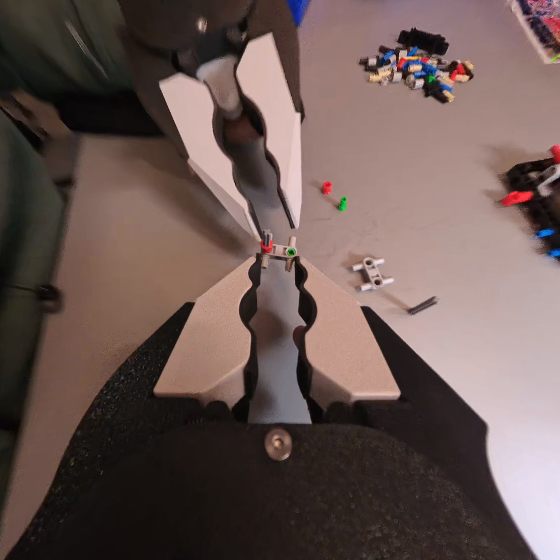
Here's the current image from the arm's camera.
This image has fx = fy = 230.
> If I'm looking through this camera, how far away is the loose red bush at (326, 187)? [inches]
Estimated at 7.8 inches.
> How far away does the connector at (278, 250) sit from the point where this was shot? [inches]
It's roughly 6.0 inches from the lens.
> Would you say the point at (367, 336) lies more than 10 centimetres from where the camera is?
No.
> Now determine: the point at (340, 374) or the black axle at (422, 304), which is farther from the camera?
I'd go with the black axle at (422, 304).
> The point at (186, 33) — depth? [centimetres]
I'd estimate 12.3 centimetres.
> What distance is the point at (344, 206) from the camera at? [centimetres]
19.4 centimetres, roughly.
